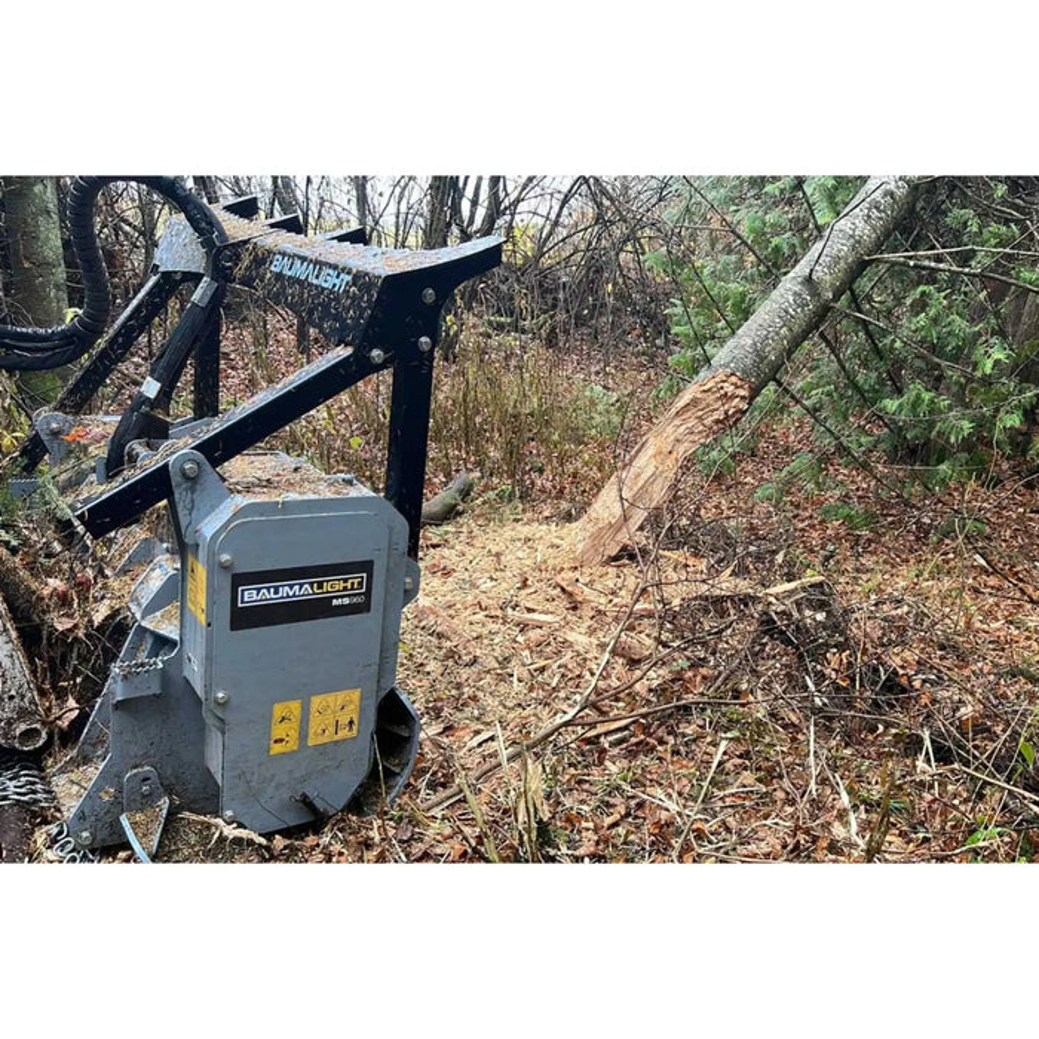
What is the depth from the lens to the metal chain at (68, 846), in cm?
221.9
